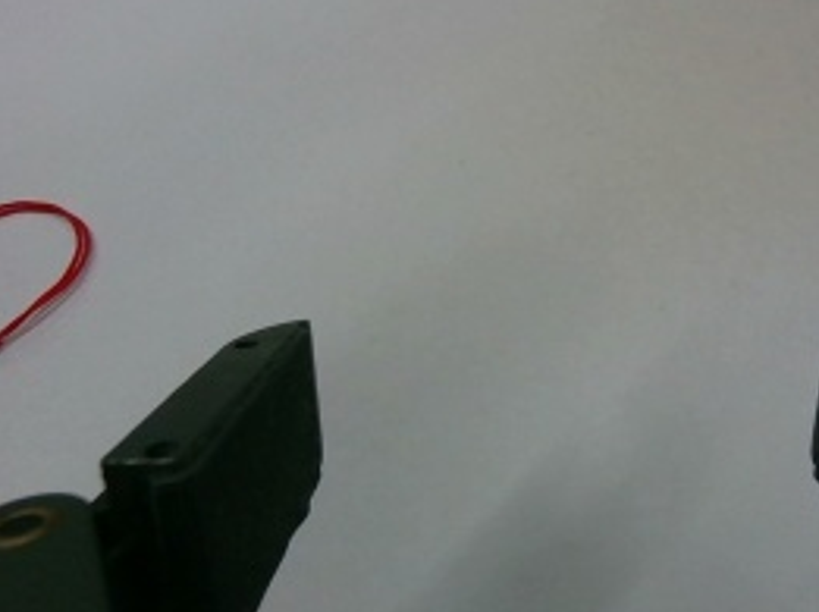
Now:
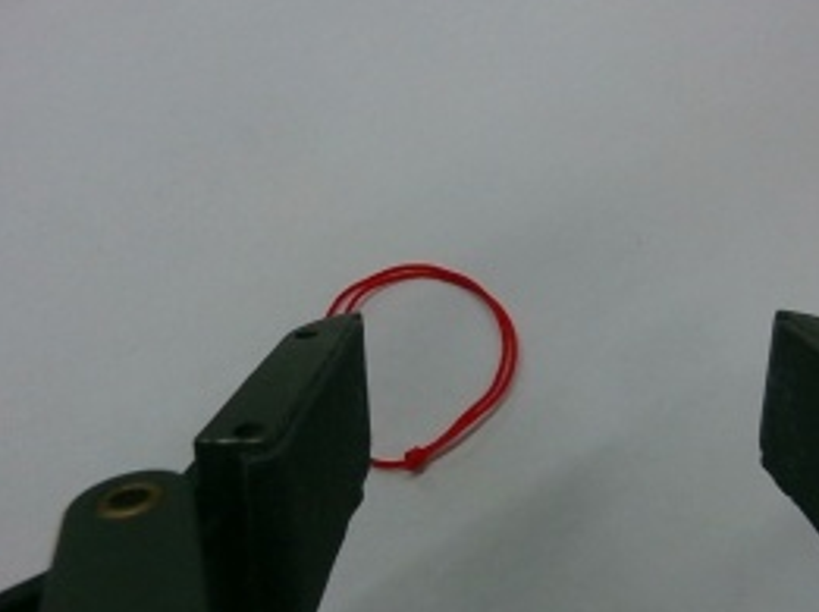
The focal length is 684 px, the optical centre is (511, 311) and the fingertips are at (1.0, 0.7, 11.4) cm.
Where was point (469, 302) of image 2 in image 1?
[57, 223]
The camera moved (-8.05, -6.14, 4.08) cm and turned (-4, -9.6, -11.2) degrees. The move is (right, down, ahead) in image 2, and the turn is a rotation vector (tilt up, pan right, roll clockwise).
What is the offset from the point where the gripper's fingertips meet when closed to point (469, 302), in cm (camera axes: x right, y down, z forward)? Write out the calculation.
Match in image 1: (57, 223)
Lens distortion: small
Without the rotation = (57, 223) rotated by (4, 9.6, 11.2) degrees = (228, 114)
Shift in x = 228 - 469 = -241 px
Pixels from centre = 228 - 511 = -283 px
Depth = (focal length * move right - pixels from centre * move ahead) / shift = (684 * (-8.05) - (-283) * 4.08) / (-241) = (-5506.2 - (-1154.64)) / (-241) = -4351.56 / (-241) = 18.1 cm
Right of the camera = (x - centre x) * depth / focal length = (469 - 511) * 18.1 / 684 = -1.1 cm
Down from the camera = (y - centre y) * depth / focal length = (302 - 311) * 18.1 / 684 = -0.2 cm
From the fingertips = (right, down, depth) - fingertips = (-1.1, -0.2, 18.1) - (1.0, 0.7, 11.4) = (-2.1, -0.9, 6.7) cm
If I closed now, would that point be between the fingertips? no
